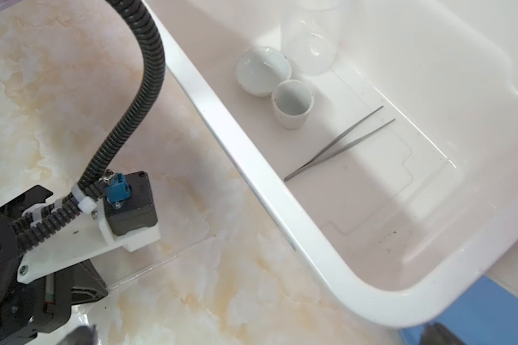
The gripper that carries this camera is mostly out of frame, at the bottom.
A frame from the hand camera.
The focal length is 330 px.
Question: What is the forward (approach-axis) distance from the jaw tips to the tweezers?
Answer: 0.255 metres.

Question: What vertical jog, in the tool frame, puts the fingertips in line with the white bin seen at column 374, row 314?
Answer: 0.030 metres down.

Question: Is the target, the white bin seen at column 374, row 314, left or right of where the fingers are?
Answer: Right.

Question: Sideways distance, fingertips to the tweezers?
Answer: 0.071 metres right.

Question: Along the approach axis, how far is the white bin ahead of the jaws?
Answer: 0.033 metres.

